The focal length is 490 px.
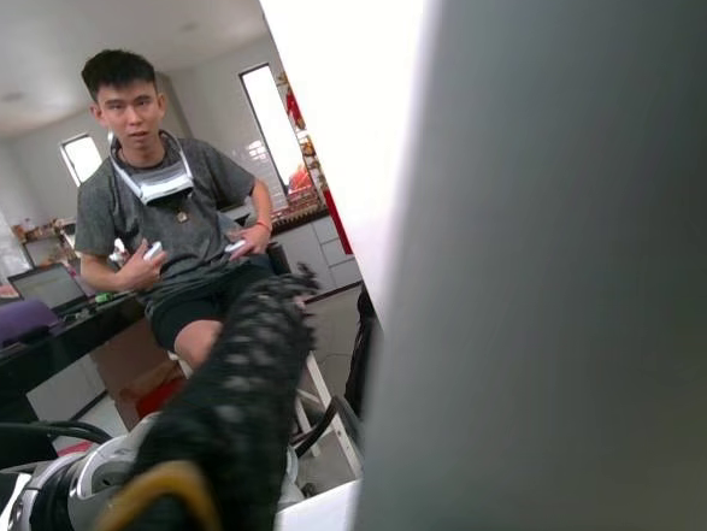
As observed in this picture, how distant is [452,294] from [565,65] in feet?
0.15

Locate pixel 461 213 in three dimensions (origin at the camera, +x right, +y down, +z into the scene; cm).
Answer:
(2.2, -1.0, 9.8)

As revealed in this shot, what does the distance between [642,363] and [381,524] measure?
0.245ft

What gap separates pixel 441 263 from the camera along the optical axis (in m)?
0.08

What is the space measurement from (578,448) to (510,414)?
1.6 cm

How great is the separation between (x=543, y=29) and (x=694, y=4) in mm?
24

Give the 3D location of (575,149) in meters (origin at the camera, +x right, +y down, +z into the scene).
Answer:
(0.040, -0.021, 0.086)

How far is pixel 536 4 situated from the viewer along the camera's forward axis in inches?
3.79

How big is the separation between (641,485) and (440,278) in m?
0.07

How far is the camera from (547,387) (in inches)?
4.58

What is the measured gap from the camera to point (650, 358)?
10.9cm

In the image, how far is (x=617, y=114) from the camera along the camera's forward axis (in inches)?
3.20

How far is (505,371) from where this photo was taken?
12.2cm

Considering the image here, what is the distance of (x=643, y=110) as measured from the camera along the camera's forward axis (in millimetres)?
79

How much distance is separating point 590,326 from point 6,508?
0.33 metres

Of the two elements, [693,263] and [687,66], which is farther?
[693,263]

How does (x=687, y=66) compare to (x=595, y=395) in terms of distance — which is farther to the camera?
(x=595, y=395)

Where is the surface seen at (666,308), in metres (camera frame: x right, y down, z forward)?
(0.071, 0.010, 0.108)

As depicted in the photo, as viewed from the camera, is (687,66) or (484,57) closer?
(687,66)

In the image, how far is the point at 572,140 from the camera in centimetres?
8.7

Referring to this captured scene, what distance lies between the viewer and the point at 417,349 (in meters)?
0.09
